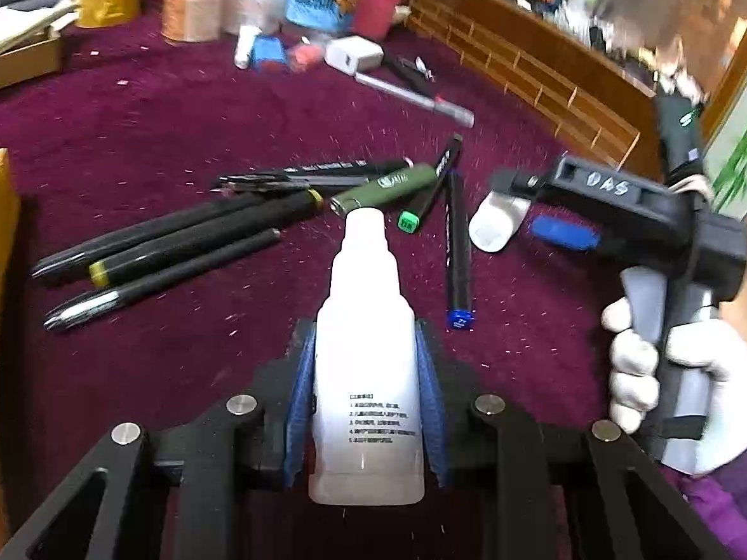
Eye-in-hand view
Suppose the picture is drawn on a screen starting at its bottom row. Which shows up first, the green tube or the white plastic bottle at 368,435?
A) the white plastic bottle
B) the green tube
A) the white plastic bottle
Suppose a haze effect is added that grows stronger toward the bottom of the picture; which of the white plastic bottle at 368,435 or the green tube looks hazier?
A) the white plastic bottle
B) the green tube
A) the white plastic bottle
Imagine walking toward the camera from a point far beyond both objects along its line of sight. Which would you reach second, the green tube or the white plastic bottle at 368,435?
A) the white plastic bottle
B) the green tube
A) the white plastic bottle
